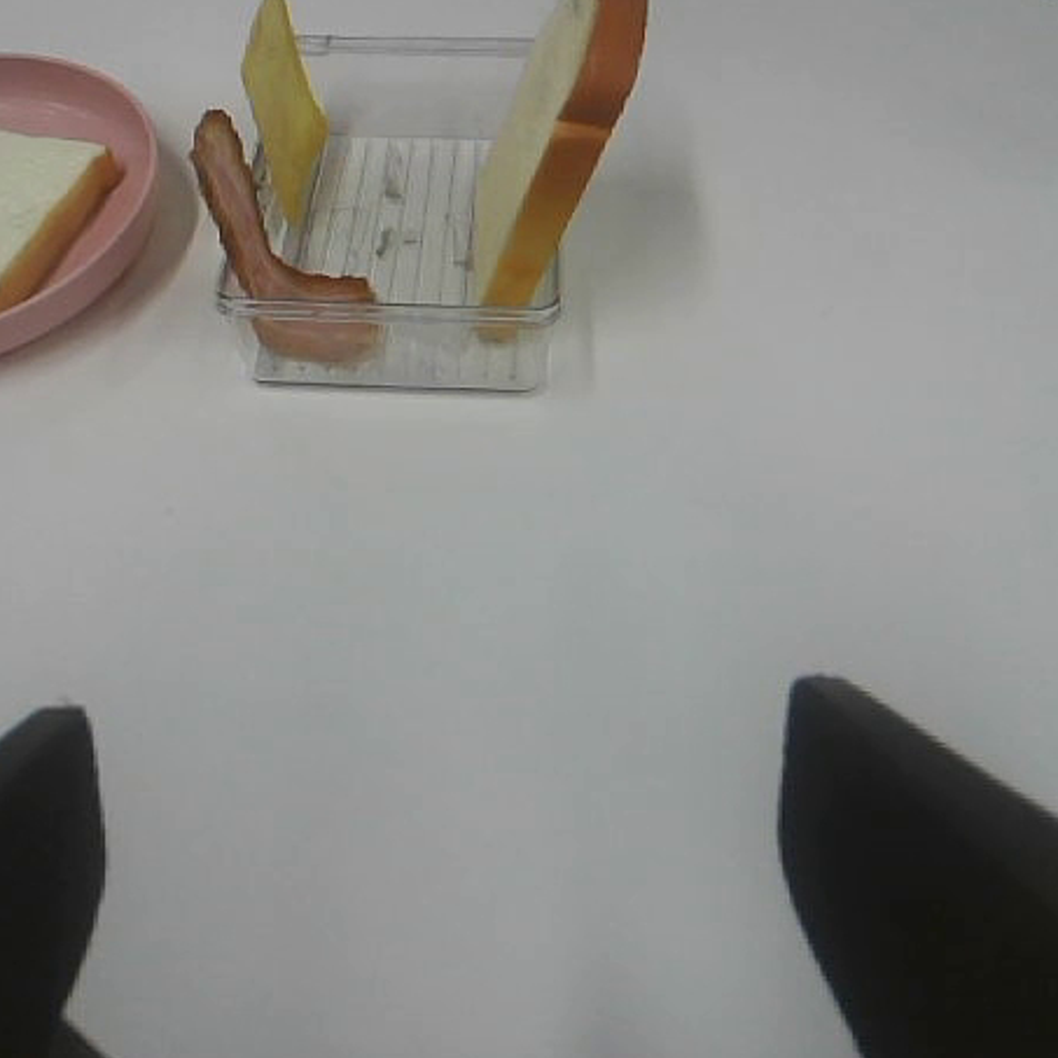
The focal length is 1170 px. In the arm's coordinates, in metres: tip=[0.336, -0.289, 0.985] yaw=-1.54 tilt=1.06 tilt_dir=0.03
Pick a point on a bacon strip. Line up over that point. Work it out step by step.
Bacon strip: pixel (332, 342)
Where the gripper would land: below the image
Error right in the image ≈ -0.026 m
Error up in the image ≈ 0.276 m
Image right, in the arm's axes = (cos(yaw), sin(yaw)) = (cos(-1.54), sin(-1.54)) = (0.031, -1.000)
Image up, in the arm's axes = (-sin(yaw), cos(yaw)) = (1.000, 0.031)
Move = error right * image right + error up * image up = -0.026 * (0.031, -1.000) + 0.276 * (1.000, 0.031) = (0.275, 0.035) m
Goal = tip + move = (0.336, -0.289) + (0.275, 0.035) = (0.611, -0.254) m
Distance to move = sqrt(0.275^2 + 0.035^2) = 0.277 m
Lined up before the move (within 0.02 m)? 0.277 >= 0.02, so no
